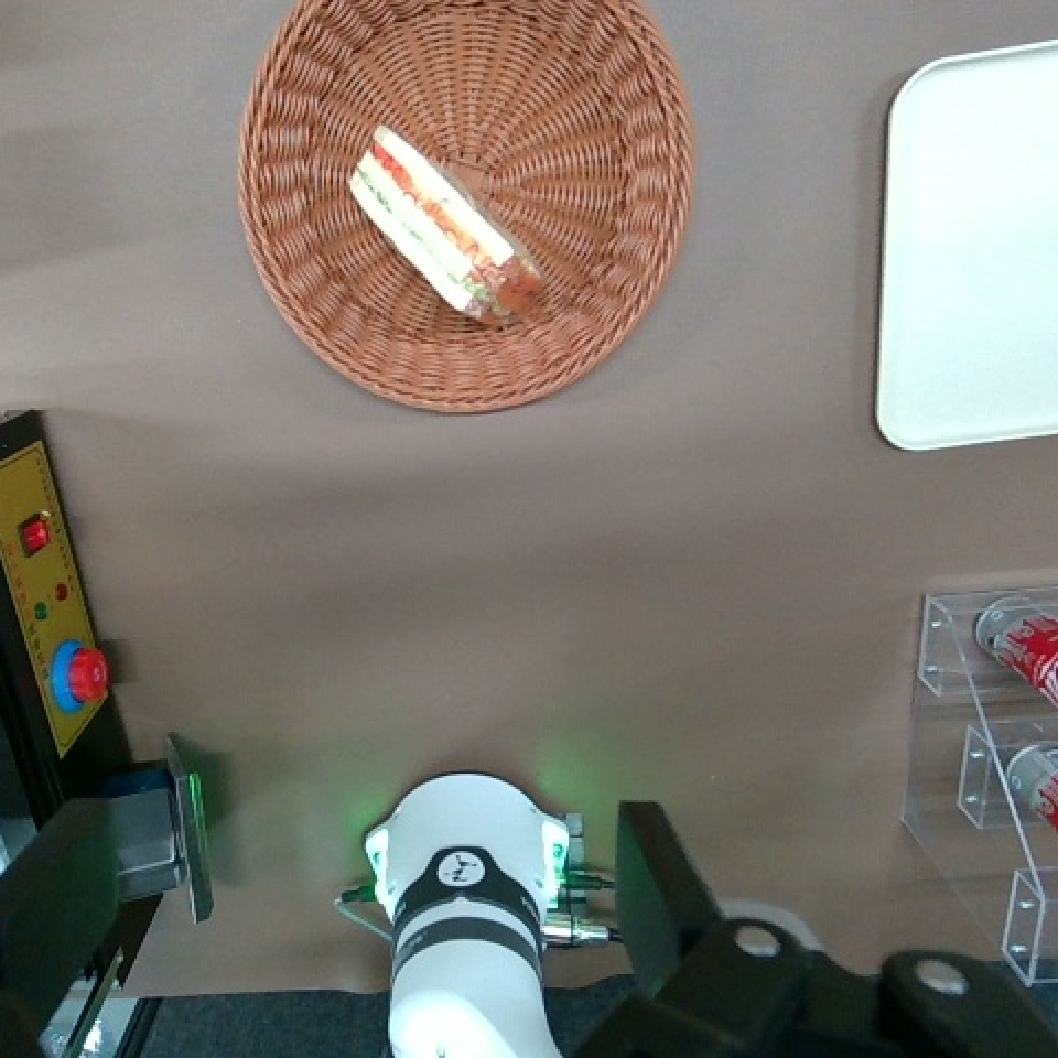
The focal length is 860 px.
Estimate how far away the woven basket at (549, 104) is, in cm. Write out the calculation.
True span ≈ 29.0 cm
Opposite edges: (241, 206), (686, 206)
Span in pixels = 686 - 241 = 445 px
Distance from the camera = focal length * true span / span in pixels = 860 * 29.0 / 445 = 56.0 cm
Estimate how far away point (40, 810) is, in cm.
66.0
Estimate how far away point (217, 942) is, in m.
0.870
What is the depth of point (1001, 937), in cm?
80.1
